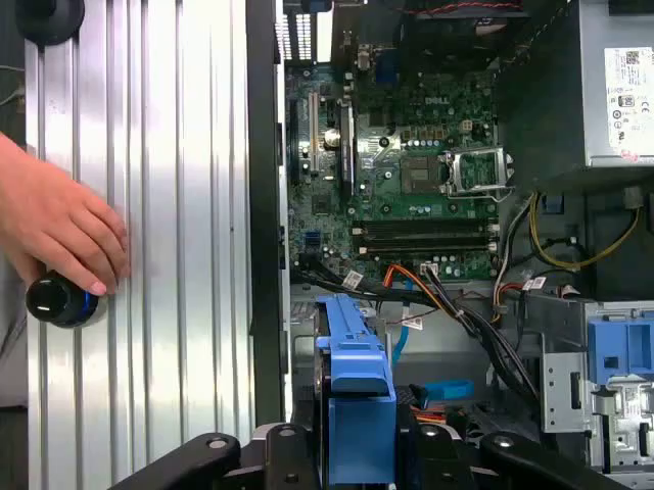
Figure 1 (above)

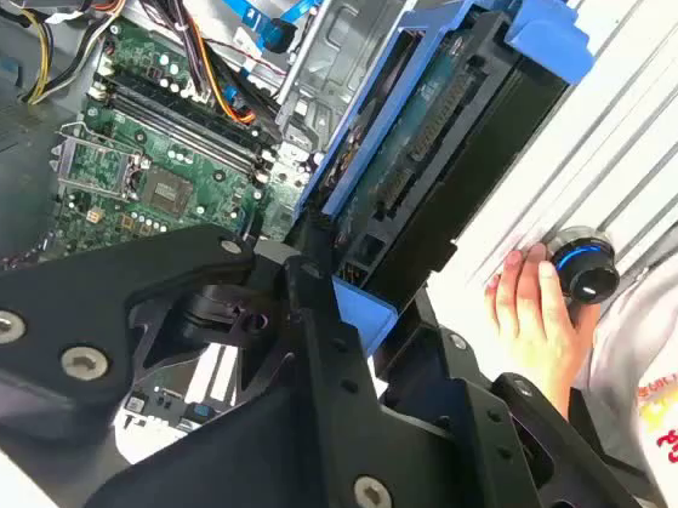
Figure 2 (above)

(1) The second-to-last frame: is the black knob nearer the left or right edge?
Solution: left
